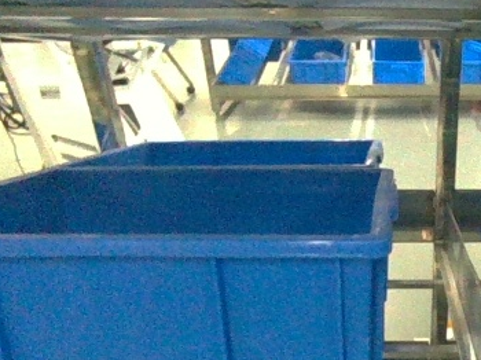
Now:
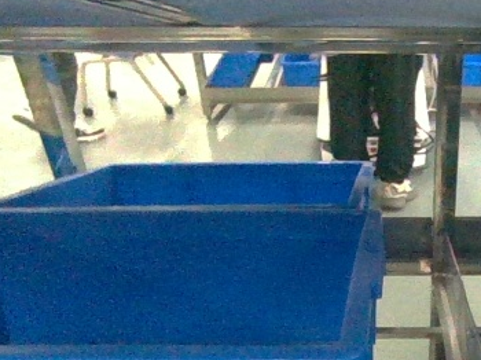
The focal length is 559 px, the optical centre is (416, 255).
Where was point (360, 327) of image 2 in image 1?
[384, 229]
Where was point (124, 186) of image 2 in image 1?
[160, 157]
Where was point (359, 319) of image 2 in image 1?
[383, 224]
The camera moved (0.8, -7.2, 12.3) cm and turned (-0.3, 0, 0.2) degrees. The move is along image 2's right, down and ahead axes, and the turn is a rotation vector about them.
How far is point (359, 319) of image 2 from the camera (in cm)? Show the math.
Match in image 1: (383, 224)
Lens distortion: small
Without the rotation = (383, 224) rotated by (0.3, 0, -0.2) degrees = (383, 221)
Parallax in y = 221 - 319 = -98 px
Pixels from centre = 221 - 255 = -34 px
Depth = (focal length * move down - pixels from centre * move ahead) / parallax = (559 * (-7.2) - (-34) * 12.3) / (-98) = (-4024.8 - (-418.2)) / (-98) = -3606.6 / (-98) = 36.8 cm
